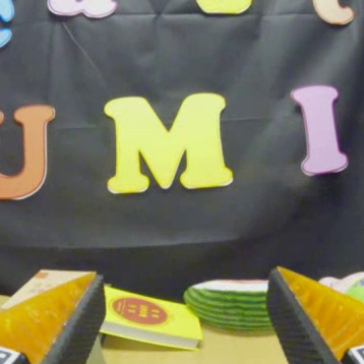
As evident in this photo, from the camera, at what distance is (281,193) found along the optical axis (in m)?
0.965

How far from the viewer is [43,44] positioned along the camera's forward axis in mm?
950

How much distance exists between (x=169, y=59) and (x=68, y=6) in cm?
43.6

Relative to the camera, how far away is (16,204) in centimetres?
92.6

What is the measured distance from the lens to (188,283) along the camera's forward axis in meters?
0.952

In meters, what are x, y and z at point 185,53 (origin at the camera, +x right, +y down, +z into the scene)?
(0.011, -0.466, 0.983)

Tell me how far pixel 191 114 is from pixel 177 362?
76.4 centimetres

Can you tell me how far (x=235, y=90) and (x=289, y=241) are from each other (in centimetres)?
56.3

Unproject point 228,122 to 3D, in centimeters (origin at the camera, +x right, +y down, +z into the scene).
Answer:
(14.0, -20.4, 98.2)

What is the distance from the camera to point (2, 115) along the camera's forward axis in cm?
93.7

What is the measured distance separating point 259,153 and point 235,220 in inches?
9.48

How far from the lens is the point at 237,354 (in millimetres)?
618

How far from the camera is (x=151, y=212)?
3.135ft

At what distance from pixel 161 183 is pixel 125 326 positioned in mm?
486

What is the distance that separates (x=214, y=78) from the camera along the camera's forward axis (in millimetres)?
988

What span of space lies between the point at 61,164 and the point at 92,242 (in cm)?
27.9

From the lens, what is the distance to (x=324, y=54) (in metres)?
0.986

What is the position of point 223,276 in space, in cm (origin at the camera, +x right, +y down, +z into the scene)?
(12.3, 32.8, 96.7)
